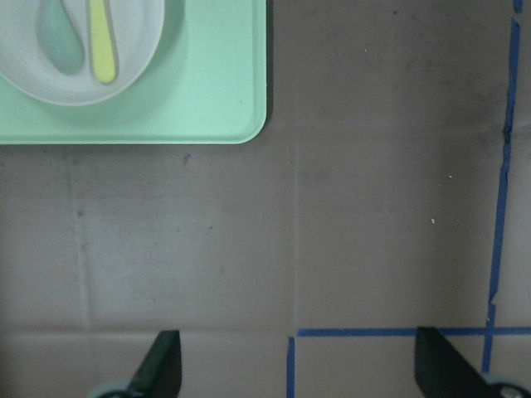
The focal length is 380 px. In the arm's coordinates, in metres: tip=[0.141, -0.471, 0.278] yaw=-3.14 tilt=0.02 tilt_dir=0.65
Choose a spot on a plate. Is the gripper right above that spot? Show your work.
Plate: pixel (26, 66)
Going straight down, the gripper lands at: (283, 223)
Offset right in the image ~ -0.273 m
Offset up in the image ~ 0.176 m
Image right, in the arm's axes = (cos(yaw), sin(yaw)) = (cos(-3.14), sin(-3.14)) = (-1.000, -0.002)
Image up, in the arm's axes = (-sin(yaw), cos(yaw)) = (0.002, -1.000)
Move = offset right * image right + offset up * image up = -0.273 * (-1.000, -0.002) + 0.176 * (0.002, -1.000) = (0.273, -0.175) m
Target = tip + move = (0.141, -0.471) + (0.273, -0.175) = (0.414, -0.646) m
Length of the move = sqrt(0.273**2 + (-0.175)**2) = 0.324 m
Lined up (within 0.02 m)? 0.324 >= 0.02, so no
